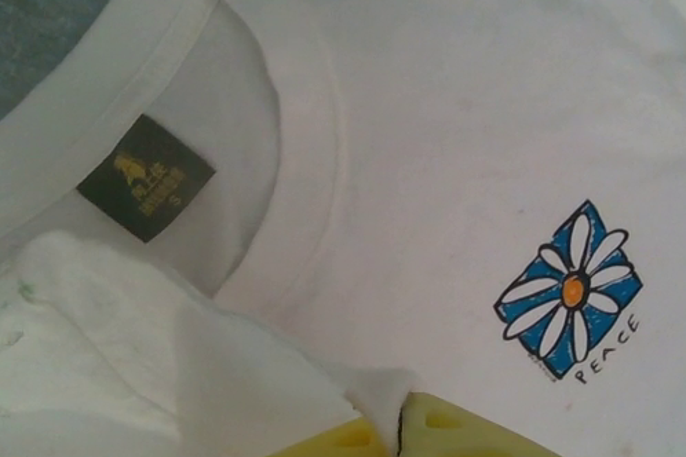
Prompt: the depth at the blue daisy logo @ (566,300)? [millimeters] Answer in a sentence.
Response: The blue daisy logo @ (566,300) lies at roughly 290 mm from the camera.

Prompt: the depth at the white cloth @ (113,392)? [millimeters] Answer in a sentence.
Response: The white cloth @ (113,392) lies at roughly 193 mm from the camera.

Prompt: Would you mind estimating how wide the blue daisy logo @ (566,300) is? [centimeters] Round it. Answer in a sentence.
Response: The breadth of the blue daisy logo @ (566,300) is about 8 cm.

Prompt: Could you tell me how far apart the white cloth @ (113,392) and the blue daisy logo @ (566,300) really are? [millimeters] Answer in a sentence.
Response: A string stretched from the white cloth @ (113,392) to the blue daisy logo @ (566,300) would measure 218 mm.

